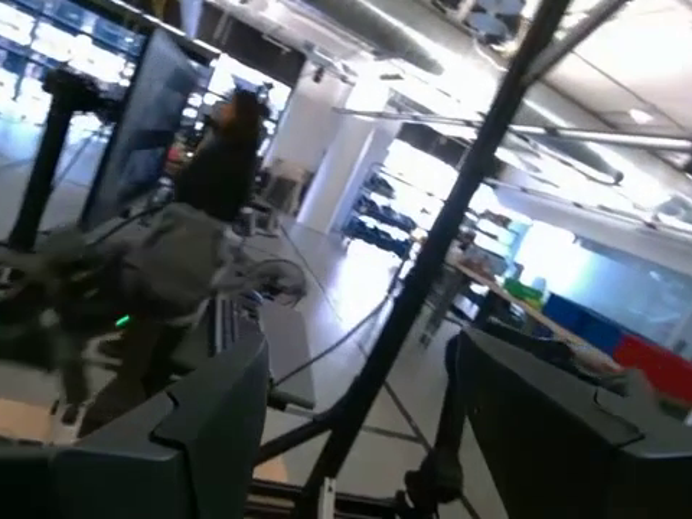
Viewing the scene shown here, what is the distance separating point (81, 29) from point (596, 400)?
5822mm

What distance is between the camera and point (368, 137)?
5.580 metres

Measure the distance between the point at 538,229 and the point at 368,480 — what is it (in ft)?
13.339

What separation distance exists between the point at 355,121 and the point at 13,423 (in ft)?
17.143

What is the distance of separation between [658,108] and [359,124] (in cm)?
289.2

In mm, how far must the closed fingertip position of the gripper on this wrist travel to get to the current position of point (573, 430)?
52

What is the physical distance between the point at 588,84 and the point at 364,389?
4493 millimetres

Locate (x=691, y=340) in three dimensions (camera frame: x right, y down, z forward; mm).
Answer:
(3654, 866, 5138)

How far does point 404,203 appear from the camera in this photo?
18.285 ft

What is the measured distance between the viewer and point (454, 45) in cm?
414.0

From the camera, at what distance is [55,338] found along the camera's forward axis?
15.42 inches

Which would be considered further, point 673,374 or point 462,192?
point 673,374

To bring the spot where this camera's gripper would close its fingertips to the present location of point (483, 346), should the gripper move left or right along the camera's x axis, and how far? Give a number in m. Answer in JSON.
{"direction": "right", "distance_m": 0.024}

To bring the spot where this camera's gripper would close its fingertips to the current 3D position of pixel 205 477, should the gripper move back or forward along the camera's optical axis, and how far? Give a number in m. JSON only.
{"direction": "back", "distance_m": 0.045}

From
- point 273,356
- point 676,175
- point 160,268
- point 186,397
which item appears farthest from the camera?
point 676,175

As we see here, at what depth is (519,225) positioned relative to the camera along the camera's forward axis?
560.1 cm

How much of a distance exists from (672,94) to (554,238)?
2001mm

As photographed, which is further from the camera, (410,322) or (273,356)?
(273,356)

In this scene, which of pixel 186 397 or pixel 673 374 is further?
pixel 673 374

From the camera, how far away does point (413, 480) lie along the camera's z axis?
0.936 meters

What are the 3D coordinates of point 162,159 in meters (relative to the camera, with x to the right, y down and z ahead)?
(-0.564, -0.307, 1.399)

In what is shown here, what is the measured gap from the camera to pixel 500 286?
4263 millimetres

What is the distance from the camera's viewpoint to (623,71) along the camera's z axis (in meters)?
3.881

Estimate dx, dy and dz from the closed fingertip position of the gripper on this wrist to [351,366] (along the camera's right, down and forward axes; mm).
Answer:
(32, 842, 3642)

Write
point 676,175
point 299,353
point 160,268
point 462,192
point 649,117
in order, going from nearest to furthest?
point 160,268, point 462,192, point 299,353, point 649,117, point 676,175

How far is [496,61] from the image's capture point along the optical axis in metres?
4.170

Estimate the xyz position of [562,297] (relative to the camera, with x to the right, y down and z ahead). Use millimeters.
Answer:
(1715, 304, 3802)
